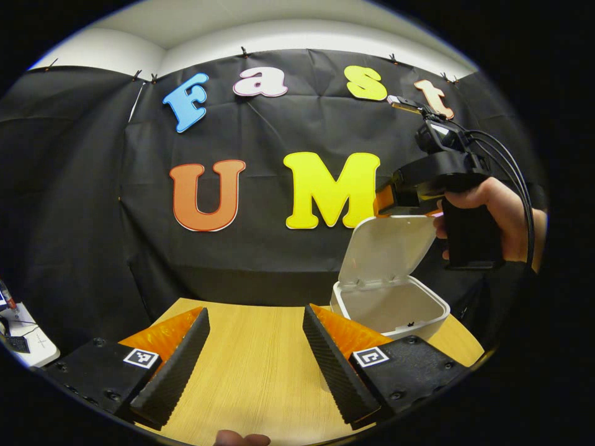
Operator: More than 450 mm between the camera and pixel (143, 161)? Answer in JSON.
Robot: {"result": true}
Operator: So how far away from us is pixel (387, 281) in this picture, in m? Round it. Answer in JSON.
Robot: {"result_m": 0.39}
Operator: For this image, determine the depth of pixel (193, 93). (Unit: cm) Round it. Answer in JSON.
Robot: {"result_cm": 59}
